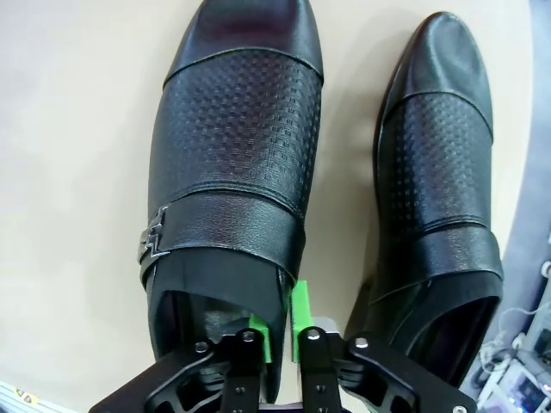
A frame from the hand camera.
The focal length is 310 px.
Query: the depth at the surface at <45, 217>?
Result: 19.1 cm
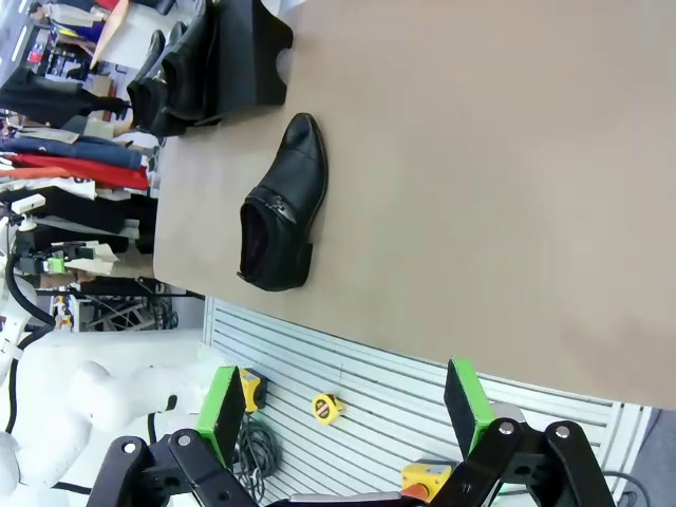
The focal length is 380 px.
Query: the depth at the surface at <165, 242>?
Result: 94.1 cm
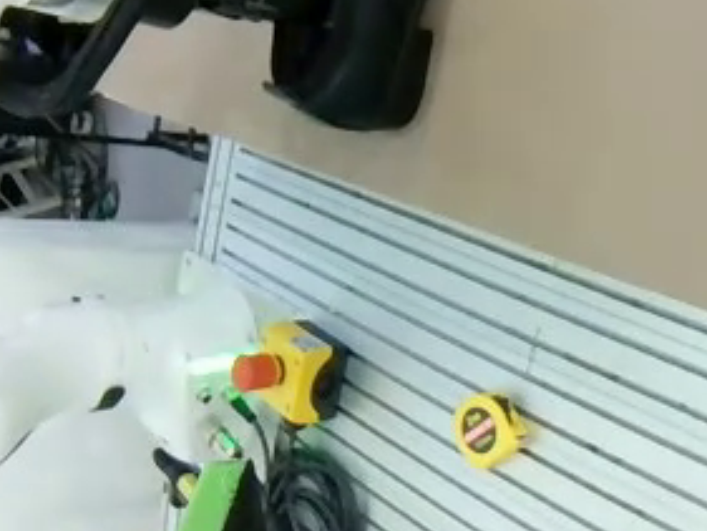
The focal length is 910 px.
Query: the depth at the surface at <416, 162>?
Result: 62.5 cm
